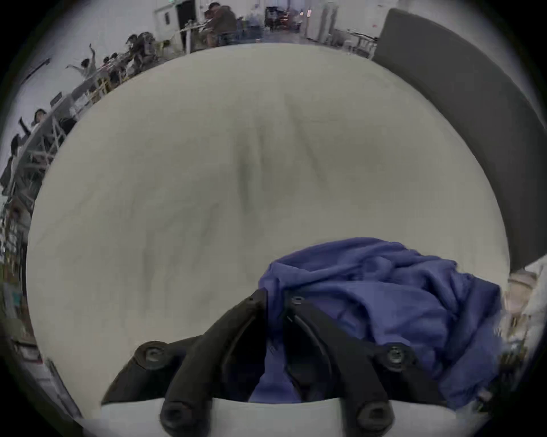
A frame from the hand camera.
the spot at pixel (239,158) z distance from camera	166 millimetres
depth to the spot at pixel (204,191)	150 millimetres
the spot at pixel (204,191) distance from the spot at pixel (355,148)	190 millimetres
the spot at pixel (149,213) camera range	139 millimetres
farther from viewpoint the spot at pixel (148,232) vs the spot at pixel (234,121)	The spot at pixel (234,121)
